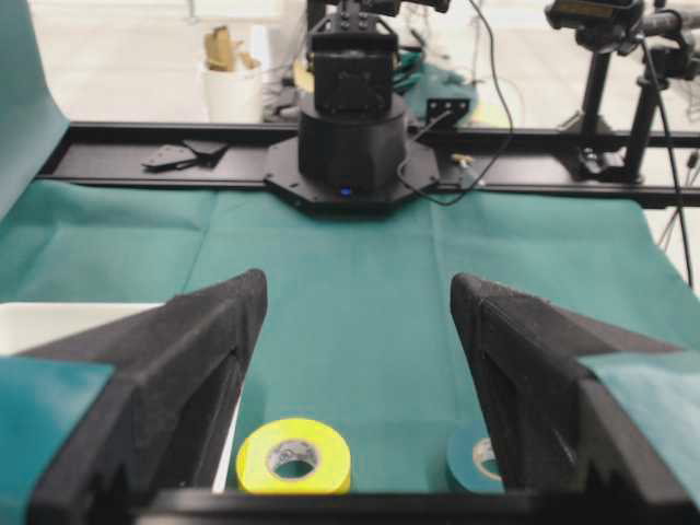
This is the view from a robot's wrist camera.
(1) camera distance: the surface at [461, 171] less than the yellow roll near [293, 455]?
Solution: No
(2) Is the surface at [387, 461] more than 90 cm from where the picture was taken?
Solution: No
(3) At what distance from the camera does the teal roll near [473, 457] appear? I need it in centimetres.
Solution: About 46.2 cm
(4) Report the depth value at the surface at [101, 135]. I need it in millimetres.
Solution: About 940 mm
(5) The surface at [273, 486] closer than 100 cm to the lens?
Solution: Yes
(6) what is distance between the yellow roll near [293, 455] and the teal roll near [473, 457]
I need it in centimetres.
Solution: About 12.1 cm
